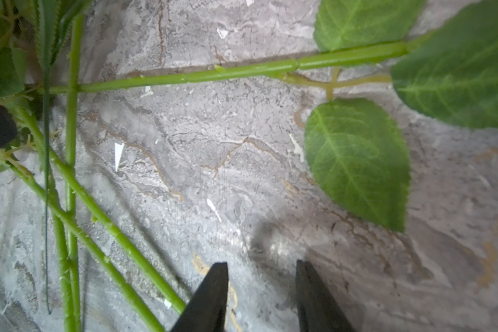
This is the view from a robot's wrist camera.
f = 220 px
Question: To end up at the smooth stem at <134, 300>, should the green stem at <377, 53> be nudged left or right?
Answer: left

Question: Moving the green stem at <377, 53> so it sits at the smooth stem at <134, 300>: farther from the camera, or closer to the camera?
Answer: farther

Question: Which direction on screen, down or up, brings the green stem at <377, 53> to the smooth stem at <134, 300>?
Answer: down

